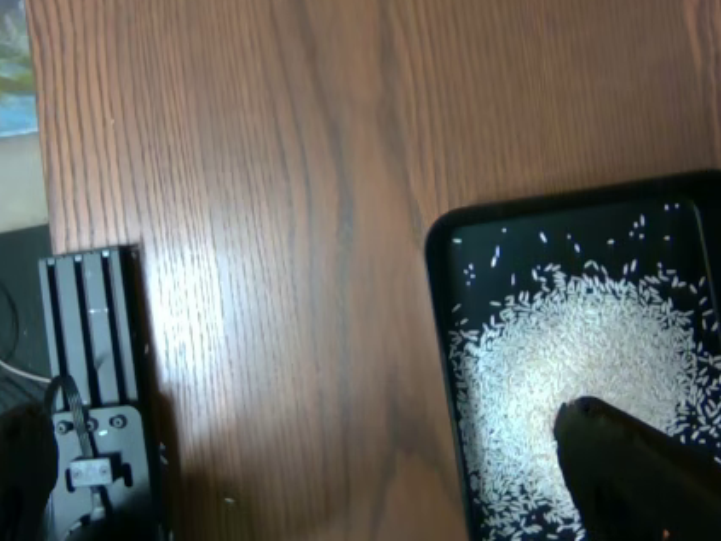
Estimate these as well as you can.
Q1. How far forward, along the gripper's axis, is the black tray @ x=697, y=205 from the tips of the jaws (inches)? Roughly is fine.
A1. 9

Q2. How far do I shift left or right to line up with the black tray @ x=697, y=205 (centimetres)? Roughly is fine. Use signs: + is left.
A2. -24

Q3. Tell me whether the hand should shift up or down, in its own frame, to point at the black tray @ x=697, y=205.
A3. down

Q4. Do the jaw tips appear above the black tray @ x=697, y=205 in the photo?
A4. no

